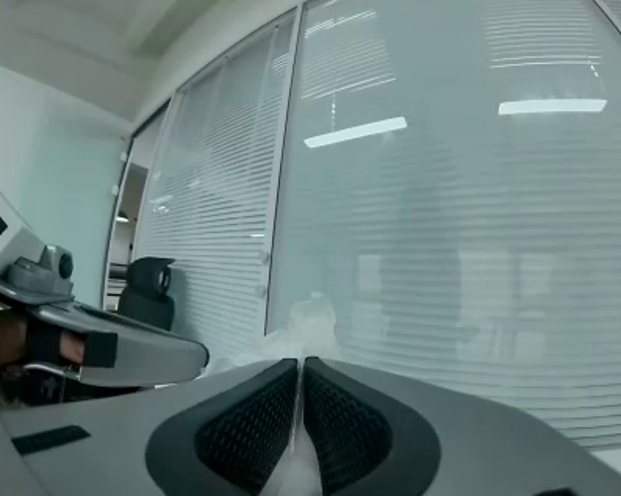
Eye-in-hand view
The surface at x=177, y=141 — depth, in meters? Approximately 1.135 m.
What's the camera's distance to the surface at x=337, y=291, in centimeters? Approximately 53.5 cm.
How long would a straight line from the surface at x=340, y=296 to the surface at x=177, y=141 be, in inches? Approximately 48.1 in.
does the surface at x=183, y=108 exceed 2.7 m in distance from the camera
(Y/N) N.
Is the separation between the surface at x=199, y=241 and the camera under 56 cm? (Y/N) N.
